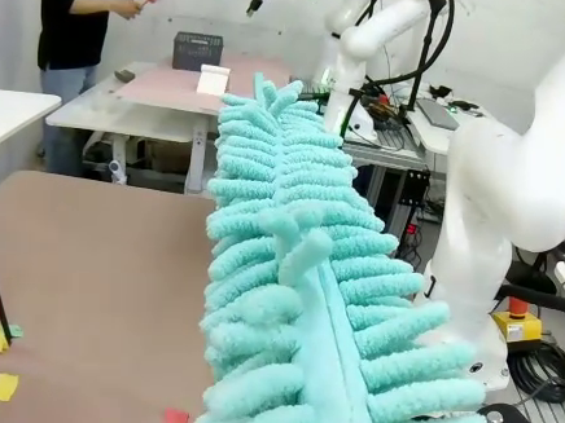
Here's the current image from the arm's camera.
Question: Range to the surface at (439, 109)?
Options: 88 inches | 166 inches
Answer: 88 inches

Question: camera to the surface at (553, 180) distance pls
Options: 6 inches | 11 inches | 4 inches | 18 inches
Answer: 18 inches

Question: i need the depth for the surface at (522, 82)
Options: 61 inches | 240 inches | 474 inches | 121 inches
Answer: 121 inches

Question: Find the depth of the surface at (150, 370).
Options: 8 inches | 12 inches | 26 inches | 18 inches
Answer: 18 inches

